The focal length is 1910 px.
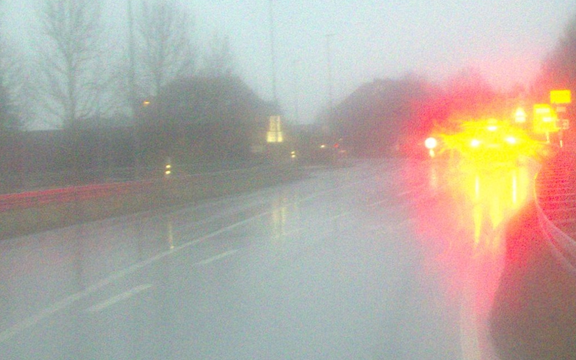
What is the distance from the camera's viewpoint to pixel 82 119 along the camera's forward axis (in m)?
56.4

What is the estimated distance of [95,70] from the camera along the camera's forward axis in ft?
185

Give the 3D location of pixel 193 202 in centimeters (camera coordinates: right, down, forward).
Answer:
(-260, 62, 5277)

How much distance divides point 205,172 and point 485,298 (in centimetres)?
3536

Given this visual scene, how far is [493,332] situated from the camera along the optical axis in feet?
48.2

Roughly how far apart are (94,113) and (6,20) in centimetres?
1503

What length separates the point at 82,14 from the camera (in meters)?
56.6

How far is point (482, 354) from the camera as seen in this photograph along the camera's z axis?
520 inches

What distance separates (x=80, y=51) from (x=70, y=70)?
620 mm

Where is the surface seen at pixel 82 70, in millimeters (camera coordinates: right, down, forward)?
(-6008, -3204, 55999)

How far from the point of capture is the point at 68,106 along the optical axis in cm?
5636

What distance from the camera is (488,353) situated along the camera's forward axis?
1320 centimetres

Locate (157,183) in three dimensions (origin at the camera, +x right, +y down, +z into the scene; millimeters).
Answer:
(-3609, 103, 52790)

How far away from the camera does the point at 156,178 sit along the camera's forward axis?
52854 mm

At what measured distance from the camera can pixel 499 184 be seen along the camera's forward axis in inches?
2929

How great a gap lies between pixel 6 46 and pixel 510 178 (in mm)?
35597
